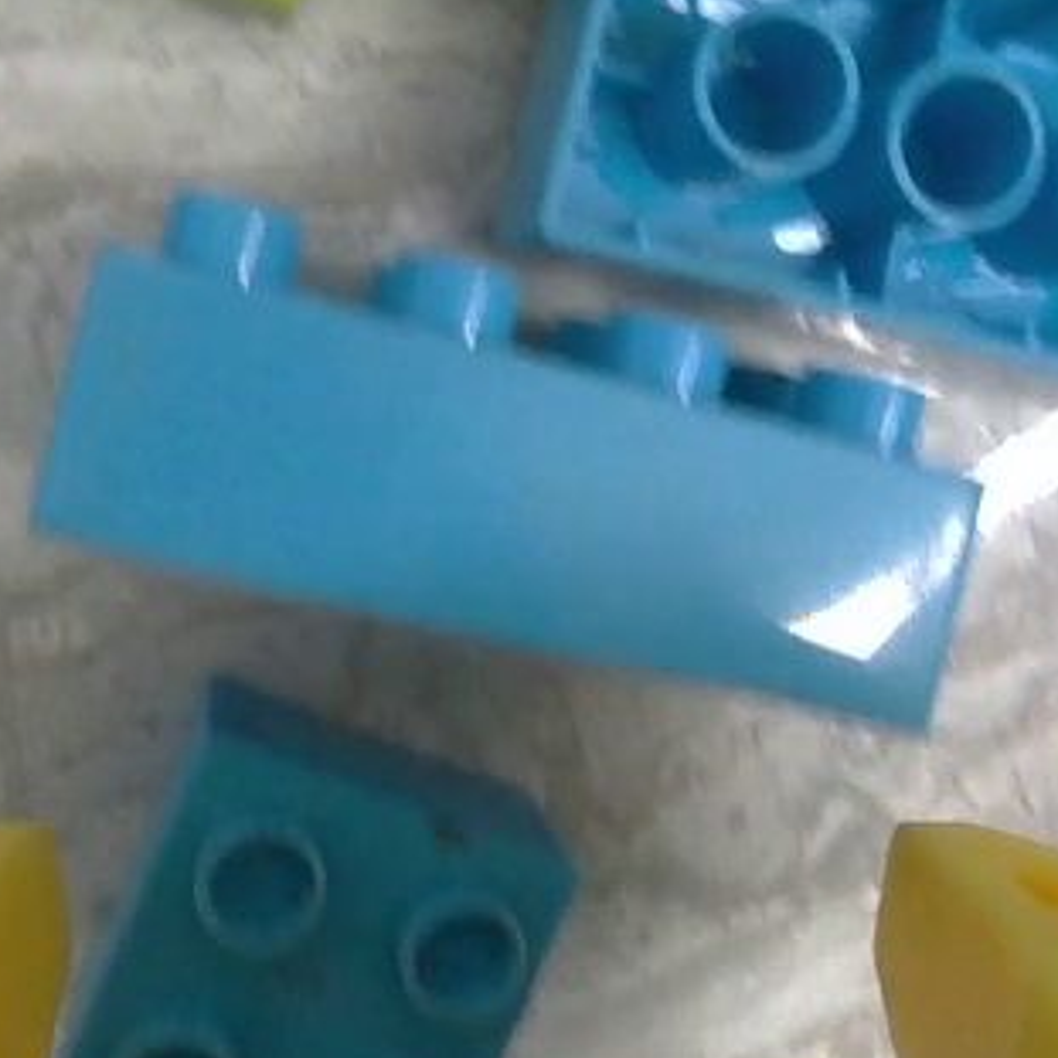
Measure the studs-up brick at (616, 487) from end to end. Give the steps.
True span ~ 6.3 cm
Edges: (71, 352), (962, 574)
Span in pixels = sqrt((962 - 71)**2 + (574 - 352)**2) = 918 px
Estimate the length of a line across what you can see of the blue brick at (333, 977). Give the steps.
True span ~ 3.0 cm
Edges: (136, 892), (502, 1050)
Span in pixels = sqrt((502 - 136)**2 + (1050 - 892)**2) = 399 px
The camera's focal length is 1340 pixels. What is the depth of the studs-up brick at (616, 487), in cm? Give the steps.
Distance from the camera = focal length * true span / span in pixels = 1340 * 6.3 / 918 = 9.2 cm
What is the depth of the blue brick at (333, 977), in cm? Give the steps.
Distance from the camera = focal length * true span / span in pixels = 1340 * 3.0 / 399 = 10.1 cm
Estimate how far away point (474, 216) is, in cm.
11.9
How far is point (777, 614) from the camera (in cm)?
9.2
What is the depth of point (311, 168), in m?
0.116
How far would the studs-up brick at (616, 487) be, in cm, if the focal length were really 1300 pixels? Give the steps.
Distance from the camera = focal length * true span / span in pixels = 1300 * 6.3 / 918 = 8.9 cm
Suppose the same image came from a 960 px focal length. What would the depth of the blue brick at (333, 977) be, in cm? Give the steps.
Distance from the camera = focal length * true span / span in pixels = 960 * 3.0 / 399 = 7.2 cm
